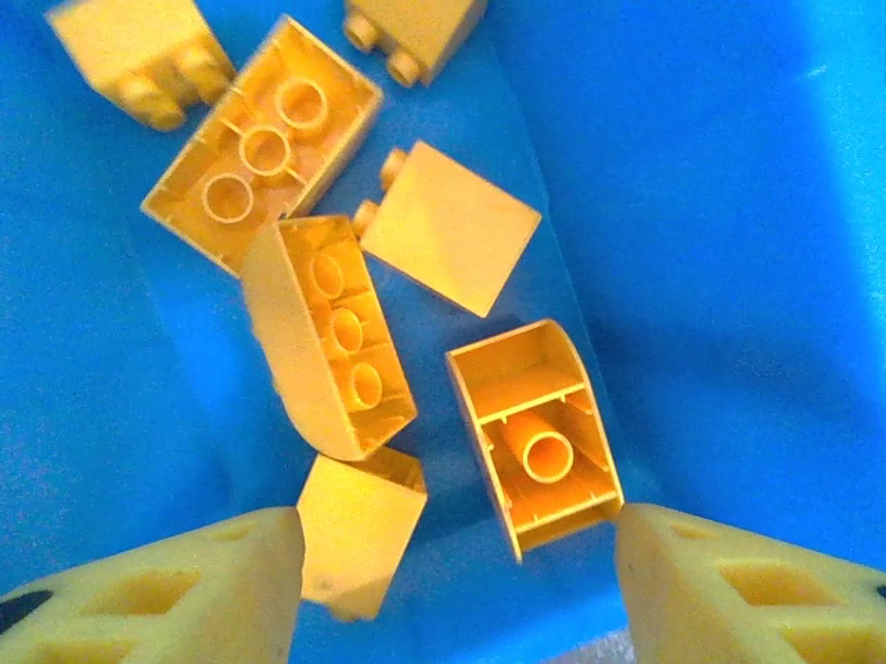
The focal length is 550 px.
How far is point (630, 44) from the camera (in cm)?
10.6
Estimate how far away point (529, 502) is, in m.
0.145
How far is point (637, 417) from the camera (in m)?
0.165
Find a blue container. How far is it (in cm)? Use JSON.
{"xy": [694, 141], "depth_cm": 9.9}
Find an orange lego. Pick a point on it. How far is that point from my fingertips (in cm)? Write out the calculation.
Where the fingertips would meet: pixel (457, 536), depth ≈ 9.3 cm
Orange lego: pixel (528, 401), depth ≈ 13.7 cm
Forward = object depth - fingertip depth = 13.7 - 9.3 = 4.4 cm
Right of the fingertips ≈ 1.8 cm
Down from the fingertips ≈ -1.8 cm
Straight-line distance = √(forward² + right² + down²) = √(4.4² + 1.8² + (-1.8)²) = 5.1 cm
